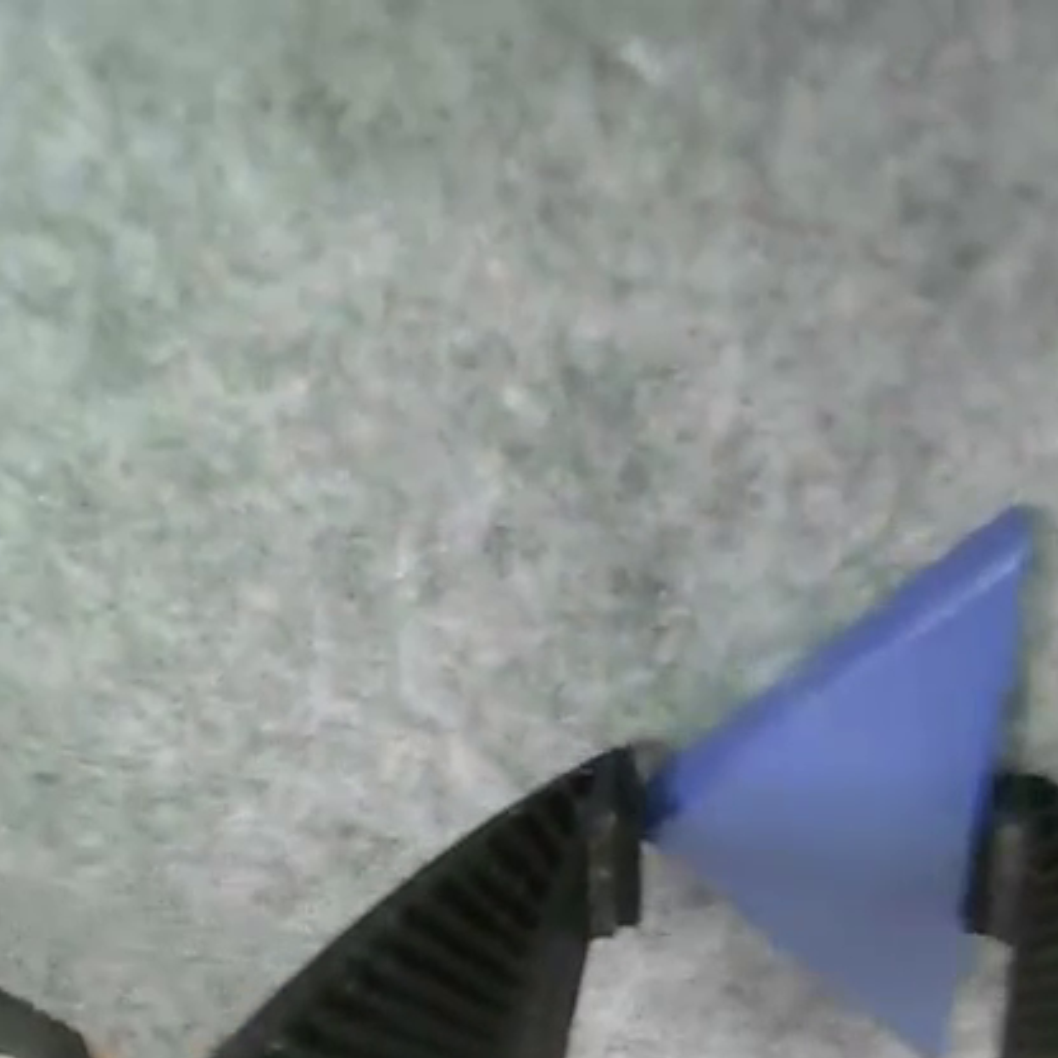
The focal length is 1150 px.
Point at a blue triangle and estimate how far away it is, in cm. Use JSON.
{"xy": [827, 807], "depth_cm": 12.5}
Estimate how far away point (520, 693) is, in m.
0.125
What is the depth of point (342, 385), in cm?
11.2
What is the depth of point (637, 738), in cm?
12.9
